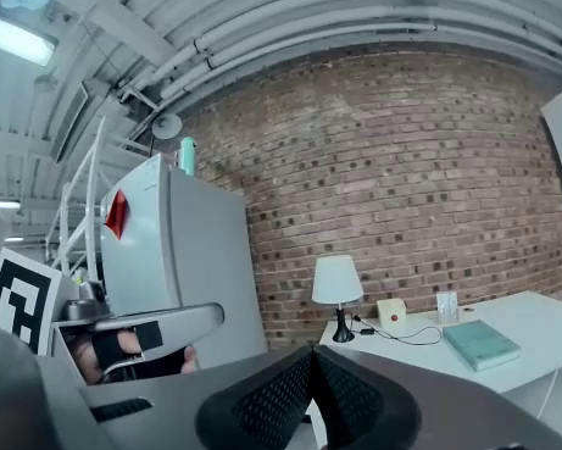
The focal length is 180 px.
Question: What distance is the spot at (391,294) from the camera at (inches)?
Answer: 29.1

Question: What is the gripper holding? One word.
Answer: Nothing

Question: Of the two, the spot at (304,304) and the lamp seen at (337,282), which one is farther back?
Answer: spot at (304,304)

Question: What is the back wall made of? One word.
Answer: Brick

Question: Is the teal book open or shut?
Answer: Shut

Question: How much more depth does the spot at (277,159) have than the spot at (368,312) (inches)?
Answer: 10.1

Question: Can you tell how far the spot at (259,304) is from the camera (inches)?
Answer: 39.7

